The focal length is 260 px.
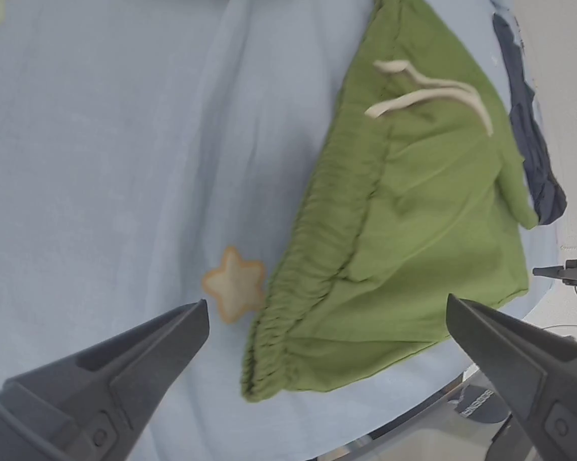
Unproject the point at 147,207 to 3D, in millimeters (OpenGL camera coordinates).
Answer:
(-66, 9, -118)

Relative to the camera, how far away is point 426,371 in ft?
0.733

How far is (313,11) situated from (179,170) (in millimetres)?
159

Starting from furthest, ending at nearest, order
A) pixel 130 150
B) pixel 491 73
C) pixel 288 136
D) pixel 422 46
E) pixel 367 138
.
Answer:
pixel 491 73 → pixel 422 46 → pixel 288 136 → pixel 367 138 → pixel 130 150

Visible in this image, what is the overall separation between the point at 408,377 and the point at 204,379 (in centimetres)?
17.5

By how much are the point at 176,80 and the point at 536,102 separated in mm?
1124

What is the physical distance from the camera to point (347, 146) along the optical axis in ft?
0.428

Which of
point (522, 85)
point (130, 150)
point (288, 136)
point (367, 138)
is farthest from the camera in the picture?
point (522, 85)

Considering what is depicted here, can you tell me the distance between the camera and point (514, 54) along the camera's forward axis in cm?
41.9

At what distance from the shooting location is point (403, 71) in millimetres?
165

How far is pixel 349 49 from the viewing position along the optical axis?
0.175m

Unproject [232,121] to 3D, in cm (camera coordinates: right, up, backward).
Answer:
(-3.2, 5.9, -13.7)

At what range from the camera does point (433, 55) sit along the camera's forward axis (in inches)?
8.35

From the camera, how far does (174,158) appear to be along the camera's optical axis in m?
0.122

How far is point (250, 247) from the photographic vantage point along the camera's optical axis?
0.475ft

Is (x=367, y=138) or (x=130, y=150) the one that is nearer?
(x=130, y=150)

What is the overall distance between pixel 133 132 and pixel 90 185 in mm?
32

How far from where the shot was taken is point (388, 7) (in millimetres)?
174

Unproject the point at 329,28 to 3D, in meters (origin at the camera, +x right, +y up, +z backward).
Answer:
(0.028, 0.157, -0.165)

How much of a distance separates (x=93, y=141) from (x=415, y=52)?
0.268 meters

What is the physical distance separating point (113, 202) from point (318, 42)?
0.556ft

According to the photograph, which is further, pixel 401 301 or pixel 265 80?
pixel 401 301

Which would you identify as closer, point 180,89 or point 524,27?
point 180,89
